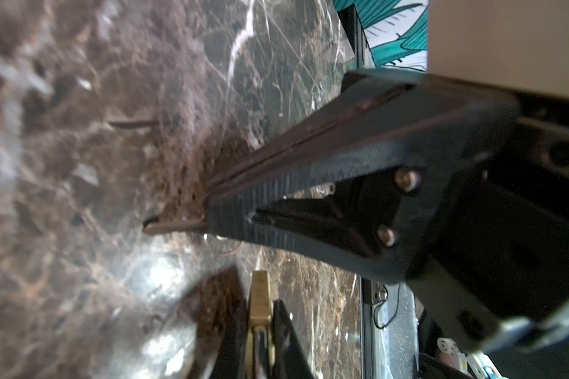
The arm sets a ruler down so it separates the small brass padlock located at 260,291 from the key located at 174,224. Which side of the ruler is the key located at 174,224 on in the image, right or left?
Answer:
Left.
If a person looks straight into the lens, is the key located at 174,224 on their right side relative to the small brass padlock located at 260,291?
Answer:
Yes.
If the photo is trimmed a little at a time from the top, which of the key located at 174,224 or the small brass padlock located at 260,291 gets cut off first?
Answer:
The key.
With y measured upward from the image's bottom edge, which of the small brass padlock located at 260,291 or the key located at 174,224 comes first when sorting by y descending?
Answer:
The key.
